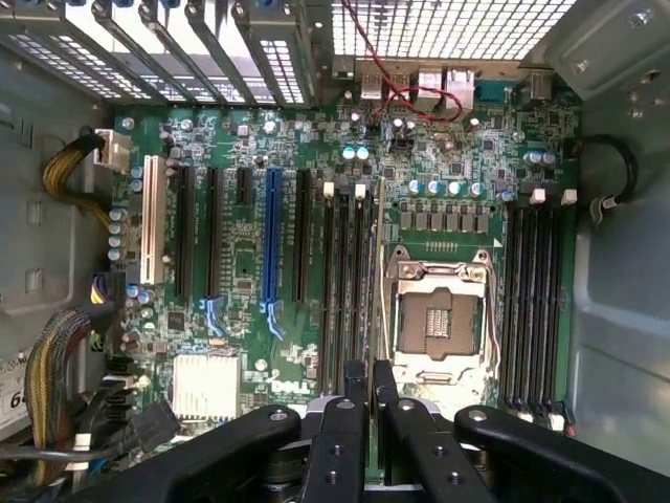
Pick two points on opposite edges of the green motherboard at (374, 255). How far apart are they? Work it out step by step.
Actual size ≈ 30.8 cm
Edge pixels: (126, 272), (573, 243)
Size in pixels = √((573 - 126)² + (272 - 243)²) = 448 px
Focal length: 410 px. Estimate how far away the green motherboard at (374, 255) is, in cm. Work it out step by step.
Distance = focal length · actual size / size in pixels = 410 · 30.8 / 448 = 28.2 cm
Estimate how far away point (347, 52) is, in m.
0.240
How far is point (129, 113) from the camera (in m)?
0.286
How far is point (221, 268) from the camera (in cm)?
28.6
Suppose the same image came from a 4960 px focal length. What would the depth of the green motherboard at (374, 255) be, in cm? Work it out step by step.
Distance = focal length · actual size / size in pixels = 4960 · 30.8 / 448 = 341.0 cm
